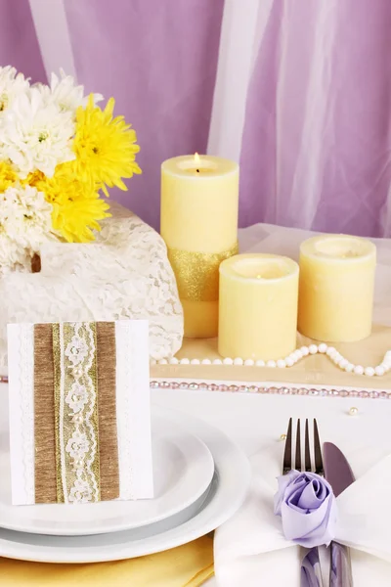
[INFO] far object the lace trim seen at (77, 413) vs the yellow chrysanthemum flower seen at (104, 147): the yellow chrysanthemum flower
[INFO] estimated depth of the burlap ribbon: 3 ft
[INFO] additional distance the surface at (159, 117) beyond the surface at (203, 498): 2 ft
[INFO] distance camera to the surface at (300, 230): 5 ft
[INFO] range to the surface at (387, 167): 5 ft
